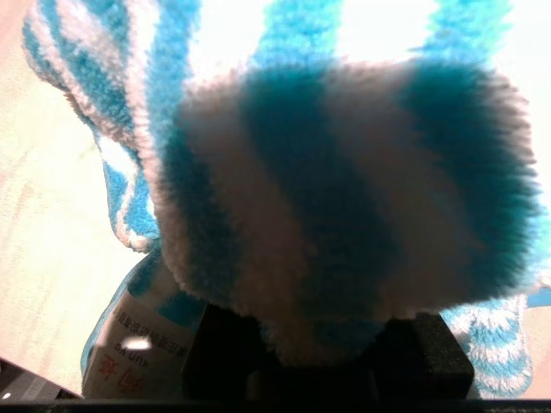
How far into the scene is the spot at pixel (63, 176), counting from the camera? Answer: 17.0 centimetres
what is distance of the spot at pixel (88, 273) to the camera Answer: 16.8 centimetres
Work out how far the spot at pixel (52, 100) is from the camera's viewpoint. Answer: 17.4 centimetres
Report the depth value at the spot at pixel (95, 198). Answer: 17.0 centimetres
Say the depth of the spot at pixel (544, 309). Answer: 17.8 centimetres
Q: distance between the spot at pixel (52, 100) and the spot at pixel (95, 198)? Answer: 5.1 centimetres
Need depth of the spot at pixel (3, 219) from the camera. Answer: 16.7 centimetres
